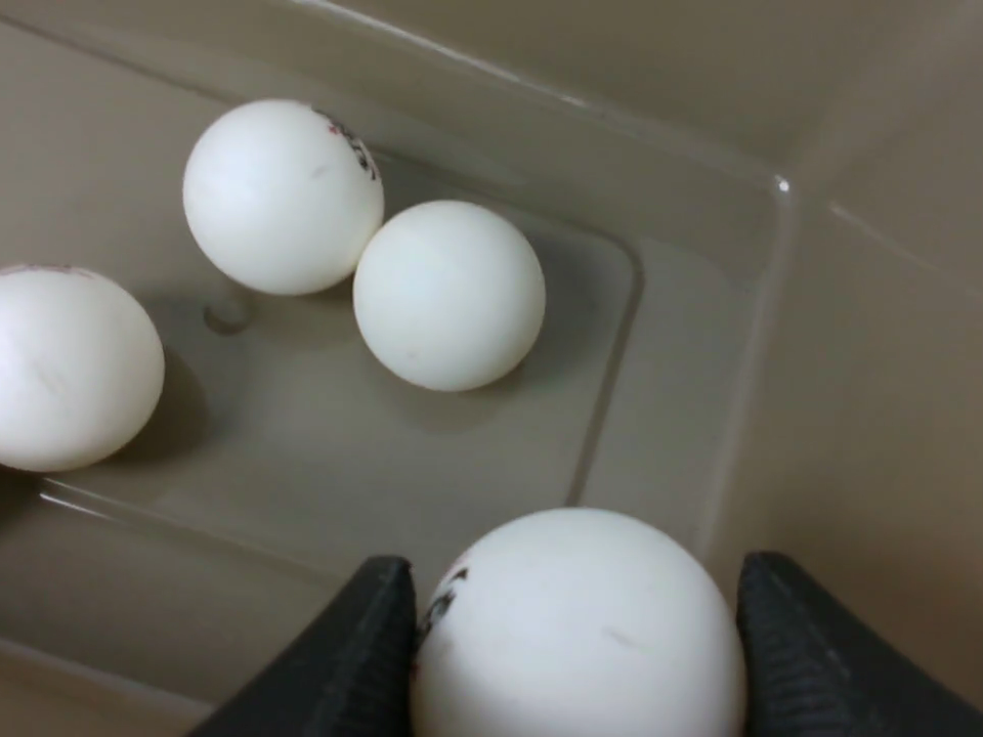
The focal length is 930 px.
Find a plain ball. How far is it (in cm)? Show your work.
Pixel: (47, 349)
Edges: (46, 267), (46, 471)
Apparent size = 471 - 267 = 204 px
Actual size: about 3.7 cm
Distance = focal length * actual size / apparent size = 930 * 3.7 / 204 = 16.9 cm
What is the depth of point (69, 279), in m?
0.171
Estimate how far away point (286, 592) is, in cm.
19.1
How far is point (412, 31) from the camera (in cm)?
23.3
